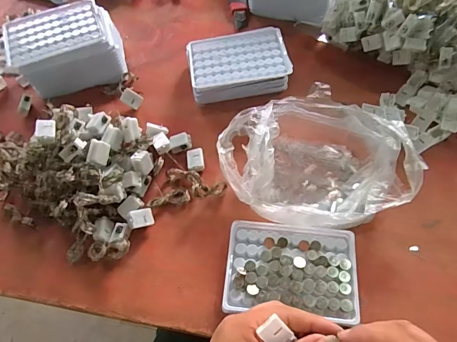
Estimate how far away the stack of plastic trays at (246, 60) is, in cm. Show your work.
Opposite edges: (190, 73), (289, 57)
True size ≈ 14.1 cm
Size in the image = √((289 − 190)² + (73 − 57)²) = 100 px
Focal length ≈ 370 px
Distance from the camera = focal length × true size ÷ size in the image = 370 × 14.1 ÷ 100 = 52.2 cm
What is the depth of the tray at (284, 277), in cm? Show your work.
Opposite edges: (225, 267), (358, 282)
True size ≈ 13.7 cm
Size in the image = √((358 − 225)² + (282 − 267)²) = 134 px
Distance from the camera = focal length × true size ÷ size in the image = 370 × 13.7 ÷ 134 = 37.8 cm
